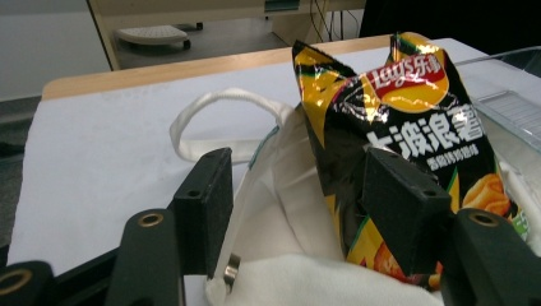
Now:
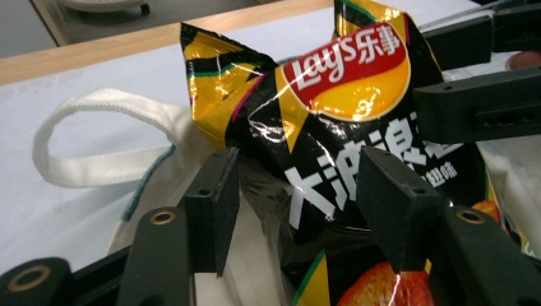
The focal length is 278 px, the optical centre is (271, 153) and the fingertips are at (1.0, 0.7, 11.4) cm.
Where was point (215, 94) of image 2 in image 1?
[312, 89]
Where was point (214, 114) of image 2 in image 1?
[317, 99]
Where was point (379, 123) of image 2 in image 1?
[425, 114]
